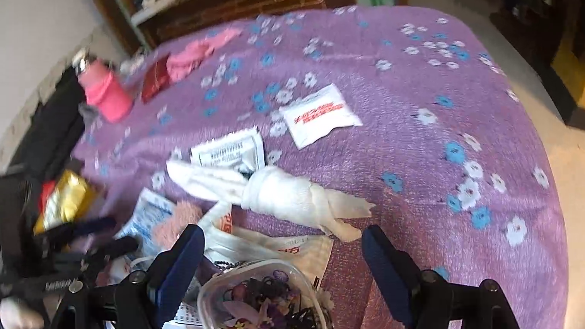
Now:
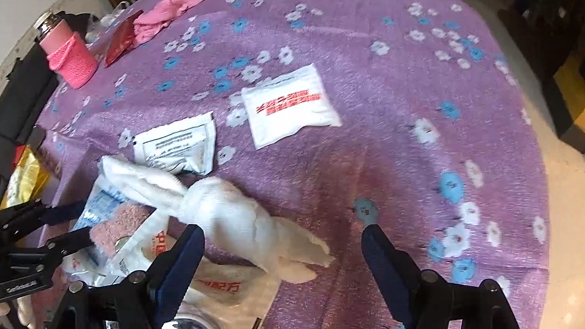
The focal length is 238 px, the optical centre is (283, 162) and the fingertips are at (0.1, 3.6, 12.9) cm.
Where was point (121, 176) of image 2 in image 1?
[189, 175]
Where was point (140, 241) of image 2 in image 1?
[212, 220]
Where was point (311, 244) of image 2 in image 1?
[355, 206]
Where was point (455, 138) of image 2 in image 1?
[453, 119]
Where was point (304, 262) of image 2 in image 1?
[353, 221]
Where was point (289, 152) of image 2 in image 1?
[326, 147]
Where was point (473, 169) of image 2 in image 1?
[470, 139]
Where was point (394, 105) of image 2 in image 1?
[400, 103]
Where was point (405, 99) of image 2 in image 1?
[408, 98]
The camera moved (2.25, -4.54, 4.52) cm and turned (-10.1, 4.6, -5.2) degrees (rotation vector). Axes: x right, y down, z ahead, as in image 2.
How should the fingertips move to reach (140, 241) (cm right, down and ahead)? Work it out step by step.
Match in image 1: (212, 220)
Lens distortion: too large to triangulate
Estimated depth ≈ 14.4 cm
Right of the camera ≈ -10.4 cm
Down from the camera ≈ 5.8 cm
From the fingertips = (right, down, depth) - fingertips = (-10.4, 5.8, 14.4) - (0.1, 3.6, 12.9) = (-10.5, 2.2, 1.5) cm
Between the fingers? no
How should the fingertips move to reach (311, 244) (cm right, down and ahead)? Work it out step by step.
Match in image 1: (355, 206)
Lens distortion: small
Corrected for the turn = (355, 206) rotated by (10.1, -4.6, 5.2) degrees = (331, 168)
Shift in y = 168 - 244 = -76 px
Pixels from centre = 168 - 162 = 6 px
Depth = (focal length * move down - pixels from centre * move ahead) / shift = (238 * (-4.54) - 6 * 4.52) / (-76) = (-1080.52 - 27.12) / (-76) = -1107.64 / (-76) = 14.6 cm
Right of the camera ≈ 1.8 cm
Down from the camera ≈ 5.3 cm
From the fingertips = (right, down, depth) - fingertips = (1.8, 5.3, 14.6) - (0.1, 3.6, 12.9) = (1.7, 1.7, 1.7) cm
Between the fingers? no
